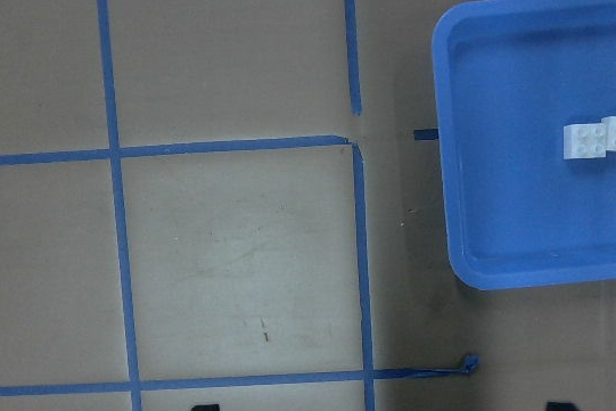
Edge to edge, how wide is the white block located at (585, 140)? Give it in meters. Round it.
0.04 m

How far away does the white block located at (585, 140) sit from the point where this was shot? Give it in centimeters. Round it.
50 cm

